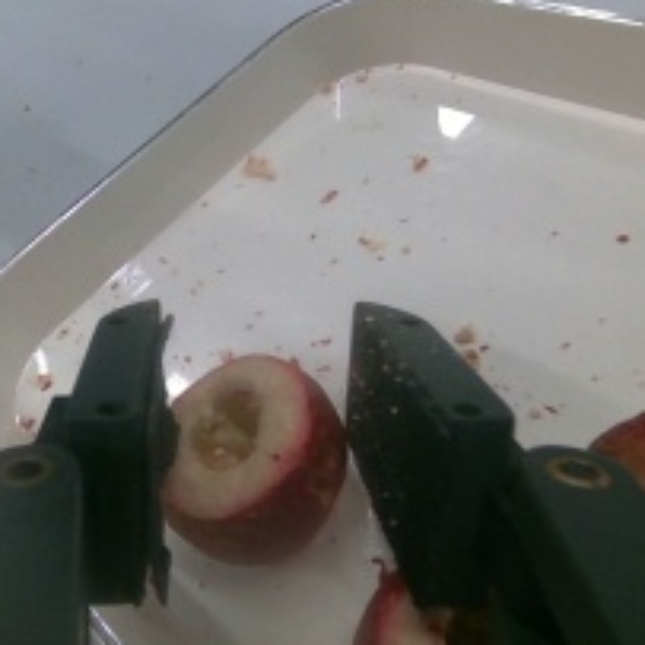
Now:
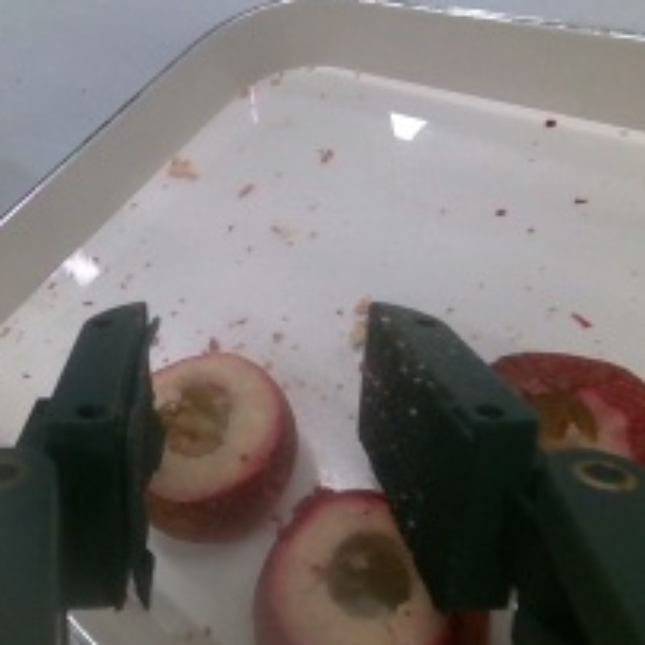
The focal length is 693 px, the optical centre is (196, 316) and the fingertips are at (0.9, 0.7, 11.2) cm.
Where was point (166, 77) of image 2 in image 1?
[246, 69]
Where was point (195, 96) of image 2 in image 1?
[275, 91]
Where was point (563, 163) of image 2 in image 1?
out of view
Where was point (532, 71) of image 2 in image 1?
out of view
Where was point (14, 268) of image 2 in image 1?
[77, 265]
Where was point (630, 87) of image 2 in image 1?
out of view
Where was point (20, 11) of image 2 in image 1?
out of view
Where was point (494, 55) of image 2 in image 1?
[614, 62]
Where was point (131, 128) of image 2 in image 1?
[207, 121]
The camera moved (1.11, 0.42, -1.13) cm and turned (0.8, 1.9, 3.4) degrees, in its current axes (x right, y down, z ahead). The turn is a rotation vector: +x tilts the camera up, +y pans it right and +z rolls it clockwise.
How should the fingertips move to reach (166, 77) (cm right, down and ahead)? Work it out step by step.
In image 1: (246, 69)
Lens distortion: small
Without the rotation = (246, 69) rotated by (-0.8, -1.9, -3.4) degrees = (208, 78)
Disparity in x = 208 − 166 = 42 px
Pixels from centre = 208 − 196 = 12 px
Depth = (focal length × move right − pixels from centre × move ahead) / disparity = (693 × 1.11 − 12 × (-1.13)) / 42 = (769.23 − (-13.56)) / 42 = 782.79 / 42 = 18.6 cm
Right of the camera = (x − centre x) × depth / focal length = (166 − 196) × 18.6 / 693 = -0.8 cm
Down from the camera = (y − centre y) × depth / focal length = (77 − 316) × 18.6 / 693 = -6.4 cm
Offset = (right, down, depth) − fingertips = (-0.8, -6.4, 18.6) − (0.9, 0.7, 11.2) = (-1.7, -7.1, 7.4) cm
Would closing now pinch that exact spot? no
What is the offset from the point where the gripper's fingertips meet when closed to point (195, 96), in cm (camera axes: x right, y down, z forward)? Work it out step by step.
In image 1: (275, 91)
Lens distortion: small
Without the rotation = (275, 91) rotated by (-0.8, -1.9, -3.4) degrees = (238, 99)
Disparity in x = 238 − 195 = 43 px
Pixels from centre = 238 − 196 = 42 px
Depth = (focal length × move right − pixels from centre × move ahead) / disparity = (693 × 1.11 − 42 × (-1.13)) / 43 = (769.23 − (-47.46)) / 43 = 816.69 / 43 = 19.0 cm
Right of the camera = (x − centre x) × depth / focal length = (195 − 196) × 19.0 / 693 = 0.0 cm
Down from the camera = (y − centre y) × depth / focal length = (96 − 316) × 19.0 / 693 = -6.0 cm
Offset = (right, down, depth) − fingertips = (0.0, -6.0, 19.0) − (0.9, 0.7, 11.2) = (-0.9, -6.7, 7.8) cm
Would closing now pinch that exact spot? no
